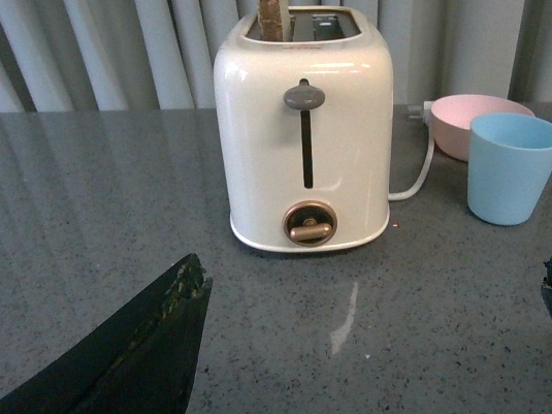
**Question:** With y measured upward from the image's bottom edge, which of the cream toaster or the blue cup comes first when sorting by y ascending?
**Answer:** the blue cup

**Question:** Splitting the photo down the middle, which half would be safe to throw away if the part of the pink bowl located at (452, 112) is needed, left or right?
**Answer:** left

**Question:** Would the blue cup have to move leftward in the picture to reach its centre?
**Answer:** yes

**Question:** If the cream toaster and the blue cup exchange spots in this image, where does the blue cup sit relative to the cream toaster, left or right?
**Answer:** left

**Question:** Would the blue cup need a longer hook than the cream toaster to pull it in to the camera?
**Answer:** yes

